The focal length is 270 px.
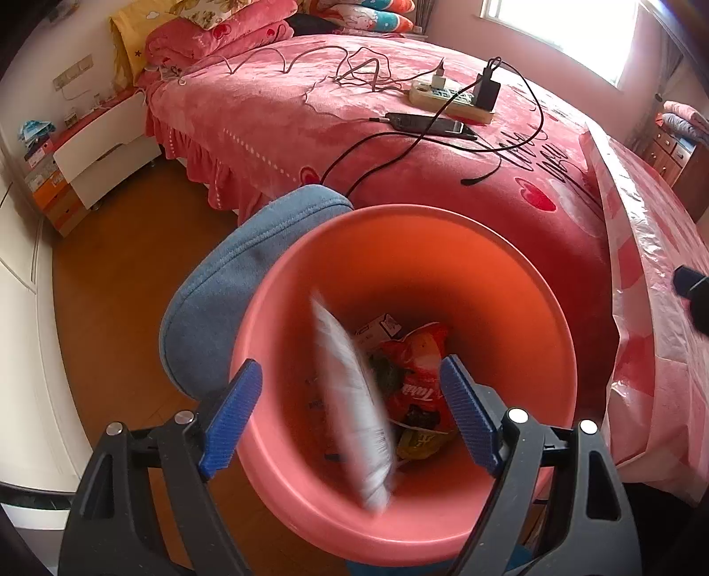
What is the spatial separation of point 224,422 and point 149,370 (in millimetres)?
760

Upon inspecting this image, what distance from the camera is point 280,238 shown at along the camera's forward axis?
21.9cm

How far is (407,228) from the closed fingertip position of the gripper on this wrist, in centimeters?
10.9

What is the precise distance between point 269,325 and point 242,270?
0.079 metres

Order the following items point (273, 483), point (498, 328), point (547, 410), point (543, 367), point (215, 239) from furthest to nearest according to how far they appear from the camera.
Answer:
point (215, 239) > point (498, 328) > point (543, 367) > point (547, 410) > point (273, 483)

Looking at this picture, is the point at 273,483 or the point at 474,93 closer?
the point at 273,483

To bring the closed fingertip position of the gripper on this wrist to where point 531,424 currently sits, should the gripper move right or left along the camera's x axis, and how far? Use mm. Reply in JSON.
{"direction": "right", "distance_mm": 55}

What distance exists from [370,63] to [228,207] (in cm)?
59.1

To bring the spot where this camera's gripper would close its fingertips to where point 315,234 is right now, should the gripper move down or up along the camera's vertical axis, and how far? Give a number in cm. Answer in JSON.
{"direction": "up", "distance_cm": 6.8}

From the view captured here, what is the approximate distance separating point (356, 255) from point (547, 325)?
5.99 inches

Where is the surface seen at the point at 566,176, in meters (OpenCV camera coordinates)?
(0.352, -0.184, 0.310)

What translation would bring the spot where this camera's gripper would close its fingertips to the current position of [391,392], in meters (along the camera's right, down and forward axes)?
(0.038, 0.062, 0.108)

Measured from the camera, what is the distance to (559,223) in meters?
0.223

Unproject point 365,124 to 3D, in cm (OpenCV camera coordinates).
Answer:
(2.1, -22.9, 32.7)

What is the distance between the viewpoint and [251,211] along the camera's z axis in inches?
20.87

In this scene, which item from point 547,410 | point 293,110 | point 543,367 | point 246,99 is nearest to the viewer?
point 547,410

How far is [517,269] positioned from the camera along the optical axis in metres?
0.174

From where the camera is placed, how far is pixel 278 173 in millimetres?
397

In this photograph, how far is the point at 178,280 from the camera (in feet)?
2.422

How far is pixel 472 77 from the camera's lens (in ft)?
2.009

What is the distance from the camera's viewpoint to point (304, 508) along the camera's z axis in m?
0.087

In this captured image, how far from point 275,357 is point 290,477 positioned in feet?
0.221

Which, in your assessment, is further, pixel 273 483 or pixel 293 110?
pixel 293 110

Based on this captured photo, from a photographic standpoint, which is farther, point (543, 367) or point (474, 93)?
point (474, 93)

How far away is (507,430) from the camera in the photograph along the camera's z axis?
0.064 meters

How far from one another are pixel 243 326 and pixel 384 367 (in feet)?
0.526

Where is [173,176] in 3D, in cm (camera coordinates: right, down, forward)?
(-84.1, -53.9, 101.3)
